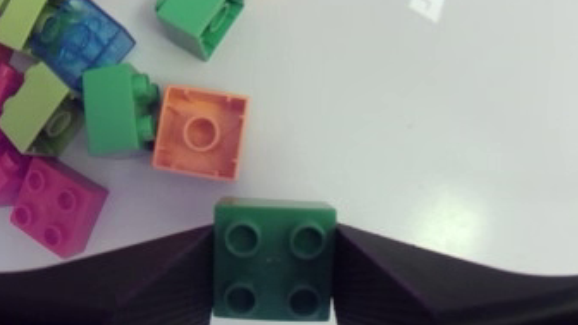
The point at [539, 121] lies at a distance from the dark green duplo brick at [276, 258] of about 16.2 cm.
In this photo, of the point at [442, 184] and the dark green duplo brick at [276, 258], the one closer to the camera is the dark green duplo brick at [276, 258].
From the lens, the point at [255, 0] is about 16.4 cm away.
The depth of the point at [300, 275] is 9.9 cm.
Taking the point at [52, 186] as the reference, the point at [539, 121] is farther away by 4.3 cm.
From the lens, the point at [508, 81] is about 17.4 cm away.
Between the point at [52, 186] and the point at [174, 59], the distance is 7.4 cm.
